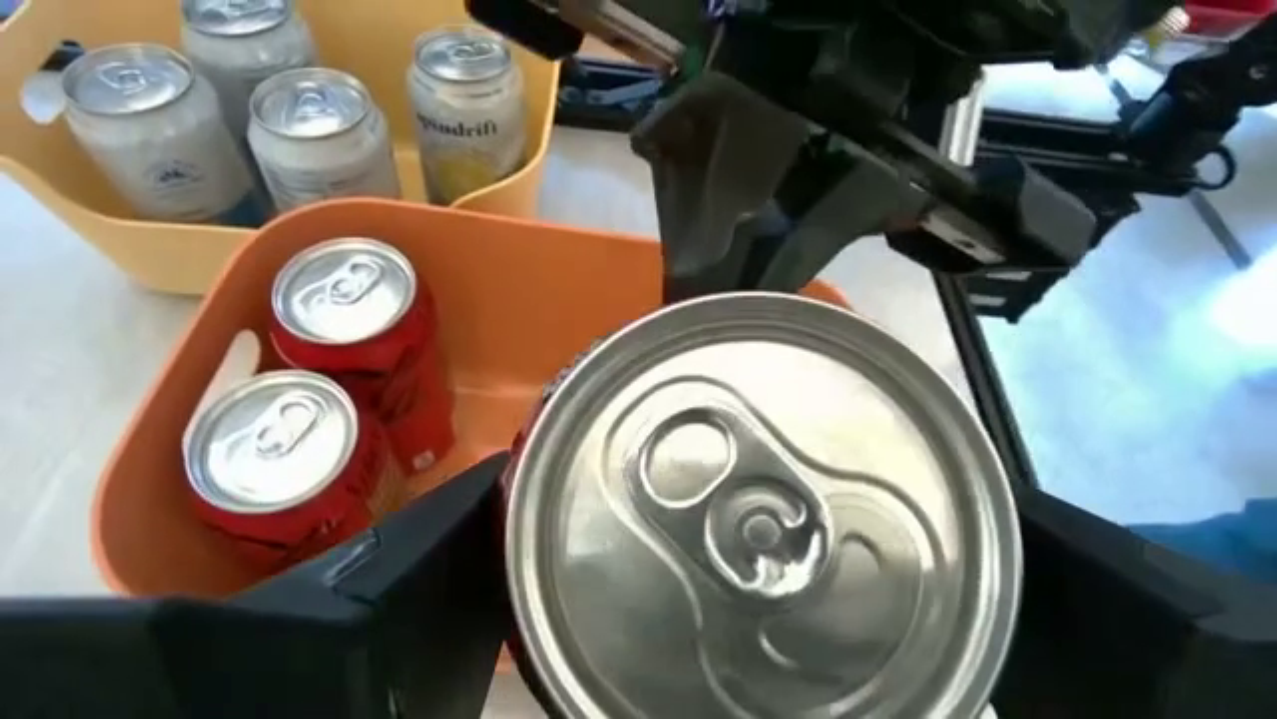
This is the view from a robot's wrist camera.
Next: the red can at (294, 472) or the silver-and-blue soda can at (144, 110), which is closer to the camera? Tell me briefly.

The red can is nearer the lens.

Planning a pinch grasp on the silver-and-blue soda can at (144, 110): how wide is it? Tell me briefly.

That'd be about 6.1 cm.

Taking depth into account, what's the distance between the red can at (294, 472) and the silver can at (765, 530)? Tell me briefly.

Just about 20.5 cm.

